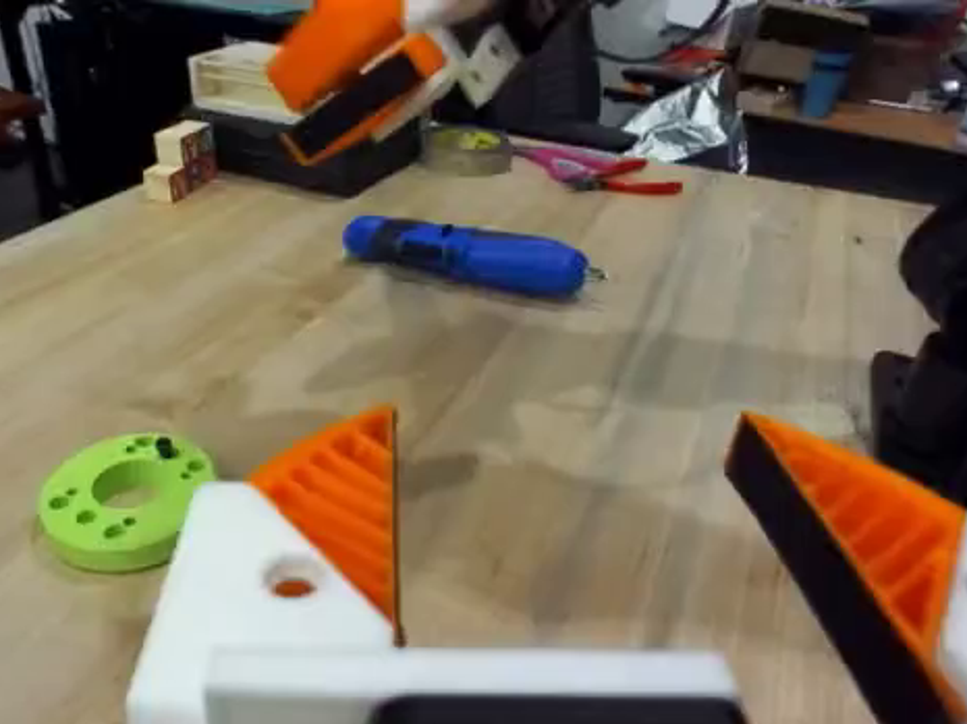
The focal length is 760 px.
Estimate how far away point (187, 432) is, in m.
0.46
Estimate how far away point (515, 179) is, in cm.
85.5
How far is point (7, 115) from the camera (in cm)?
141.0
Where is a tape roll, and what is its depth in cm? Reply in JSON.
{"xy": [467, 152], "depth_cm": 85.2}
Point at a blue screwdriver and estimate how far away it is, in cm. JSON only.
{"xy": [519, 262], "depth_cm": 59.4}
